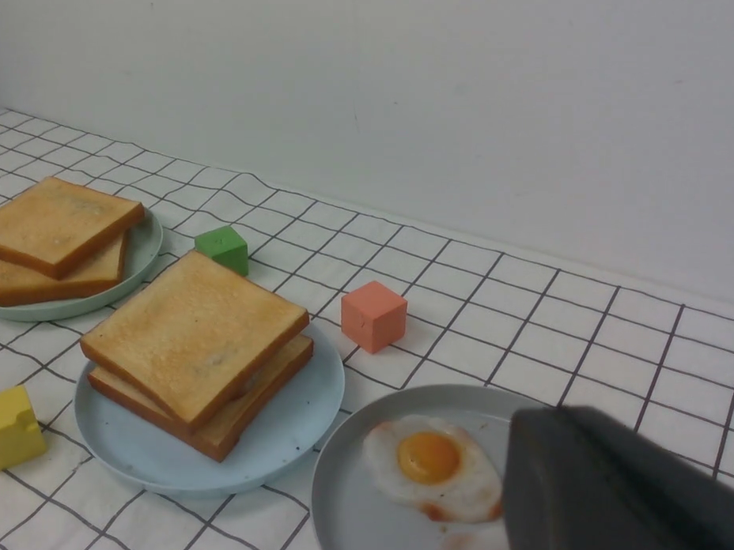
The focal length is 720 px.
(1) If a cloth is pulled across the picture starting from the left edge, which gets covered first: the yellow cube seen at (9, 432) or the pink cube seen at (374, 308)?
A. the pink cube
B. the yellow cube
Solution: B
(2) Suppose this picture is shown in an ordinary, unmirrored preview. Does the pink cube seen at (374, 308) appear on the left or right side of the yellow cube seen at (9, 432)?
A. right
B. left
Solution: A
